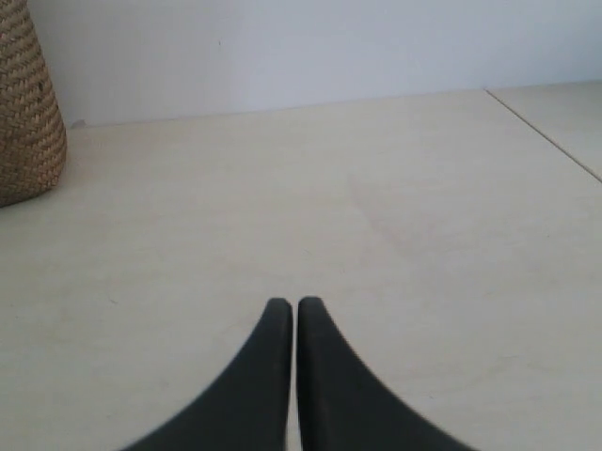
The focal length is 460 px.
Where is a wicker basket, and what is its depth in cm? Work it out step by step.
Location: (32, 127)
Endpoints: (33, 25), (33, 196)
Apparent size = 196 - 25 = 171 px
True size ≈ 17.8 cm
Depth = focal length * true size / apparent size = 460 * 17.8 / 171 = 47.9 cm
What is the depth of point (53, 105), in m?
0.516
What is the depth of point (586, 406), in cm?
27.9
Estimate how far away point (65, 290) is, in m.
0.385
